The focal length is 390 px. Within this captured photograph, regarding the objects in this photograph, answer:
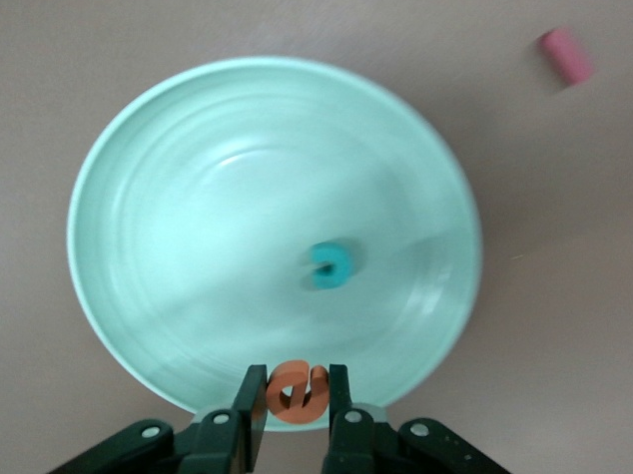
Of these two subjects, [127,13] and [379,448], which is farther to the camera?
[127,13]

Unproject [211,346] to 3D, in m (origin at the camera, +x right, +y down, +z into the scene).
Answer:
(-0.060, 0.062, 0.219)

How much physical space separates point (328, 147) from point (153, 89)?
0.078m

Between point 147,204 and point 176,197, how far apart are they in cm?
1.5

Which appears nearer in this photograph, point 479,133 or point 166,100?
point 166,100

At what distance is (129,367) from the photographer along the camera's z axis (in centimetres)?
20.2

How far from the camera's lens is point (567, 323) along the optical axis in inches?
8.87

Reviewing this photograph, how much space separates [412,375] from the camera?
20.9 cm

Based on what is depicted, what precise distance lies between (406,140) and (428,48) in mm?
45

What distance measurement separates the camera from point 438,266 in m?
0.195

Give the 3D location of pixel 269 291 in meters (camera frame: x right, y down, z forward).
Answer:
(-0.026, 0.030, 0.210)

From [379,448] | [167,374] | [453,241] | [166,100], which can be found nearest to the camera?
[379,448]

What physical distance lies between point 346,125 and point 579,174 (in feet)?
0.407

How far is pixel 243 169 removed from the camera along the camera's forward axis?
0.614 feet

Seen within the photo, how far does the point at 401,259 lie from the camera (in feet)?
0.662

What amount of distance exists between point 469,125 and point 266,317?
5.72 inches

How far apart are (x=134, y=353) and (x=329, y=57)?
17.9 centimetres

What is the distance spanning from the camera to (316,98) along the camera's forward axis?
0.167 meters

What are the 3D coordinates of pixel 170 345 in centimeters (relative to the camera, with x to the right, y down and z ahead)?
(-8.0, 6.0, 21.2)

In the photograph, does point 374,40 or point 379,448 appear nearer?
point 379,448

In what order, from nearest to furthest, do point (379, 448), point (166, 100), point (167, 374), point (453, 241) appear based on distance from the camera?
point (379, 448) < point (166, 100) < point (453, 241) < point (167, 374)

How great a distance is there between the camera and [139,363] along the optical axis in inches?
8.07

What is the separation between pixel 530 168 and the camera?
0.637 feet
